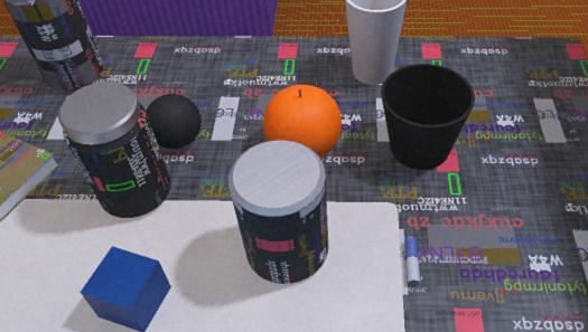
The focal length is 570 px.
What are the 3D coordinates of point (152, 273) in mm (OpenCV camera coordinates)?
(-112, 85, 469)

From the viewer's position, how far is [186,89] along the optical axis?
670 millimetres

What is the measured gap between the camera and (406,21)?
6.315ft

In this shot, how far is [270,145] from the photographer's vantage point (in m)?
0.455

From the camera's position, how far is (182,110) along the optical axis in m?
0.575

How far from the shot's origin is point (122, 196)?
0.524 meters

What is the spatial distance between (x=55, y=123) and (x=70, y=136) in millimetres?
190

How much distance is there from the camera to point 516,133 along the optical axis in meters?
0.591

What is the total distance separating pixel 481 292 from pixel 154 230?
30.0cm

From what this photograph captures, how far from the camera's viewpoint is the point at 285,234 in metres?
0.435

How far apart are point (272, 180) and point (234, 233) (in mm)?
123

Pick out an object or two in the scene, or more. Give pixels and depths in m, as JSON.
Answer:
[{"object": "battery", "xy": [412, 261], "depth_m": 0.492}, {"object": "jar", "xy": [49, 20], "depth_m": 0.606}, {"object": "can", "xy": [281, 210], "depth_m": 0.416}, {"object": "cup", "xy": [374, 26], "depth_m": 0.582}]

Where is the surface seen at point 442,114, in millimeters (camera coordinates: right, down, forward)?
(154, -53, 580)

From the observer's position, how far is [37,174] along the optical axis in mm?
588
